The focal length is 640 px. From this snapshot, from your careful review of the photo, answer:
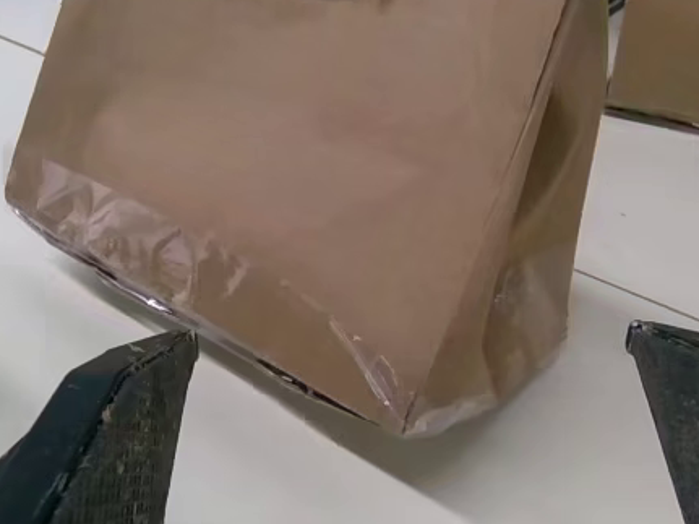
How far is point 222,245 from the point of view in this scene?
212 millimetres

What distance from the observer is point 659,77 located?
1.204ft

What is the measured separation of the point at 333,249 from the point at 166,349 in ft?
0.342

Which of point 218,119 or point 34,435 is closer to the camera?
point 34,435

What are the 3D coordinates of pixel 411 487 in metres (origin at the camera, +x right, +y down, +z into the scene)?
(0.019, 0.070, 0.195)

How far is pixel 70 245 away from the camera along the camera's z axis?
251 millimetres

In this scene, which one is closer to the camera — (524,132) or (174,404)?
(174,404)

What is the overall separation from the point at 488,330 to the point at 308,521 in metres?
0.078

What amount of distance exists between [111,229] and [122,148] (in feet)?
0.102

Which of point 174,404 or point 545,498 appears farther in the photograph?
point 545,498

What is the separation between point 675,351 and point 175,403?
73 millimetres

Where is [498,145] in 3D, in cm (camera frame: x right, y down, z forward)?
(4.0, -3.1, 17.2)

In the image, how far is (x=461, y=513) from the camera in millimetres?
187

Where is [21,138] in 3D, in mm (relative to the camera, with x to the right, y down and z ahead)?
(-139, -52, 273)

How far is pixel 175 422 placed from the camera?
9.5 centimetres

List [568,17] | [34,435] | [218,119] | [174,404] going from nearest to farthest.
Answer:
1. [34,435]
2. [174,404]
3. [568,17]
4. [218,119]

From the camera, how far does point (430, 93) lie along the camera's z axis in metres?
0.185

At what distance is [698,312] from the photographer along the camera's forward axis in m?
0.253

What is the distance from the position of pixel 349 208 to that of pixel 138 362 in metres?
0.116

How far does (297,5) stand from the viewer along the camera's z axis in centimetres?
21.3

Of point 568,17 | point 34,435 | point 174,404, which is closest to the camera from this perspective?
point 34,435

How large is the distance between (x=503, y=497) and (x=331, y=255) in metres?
0.089

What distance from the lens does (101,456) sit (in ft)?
0.219
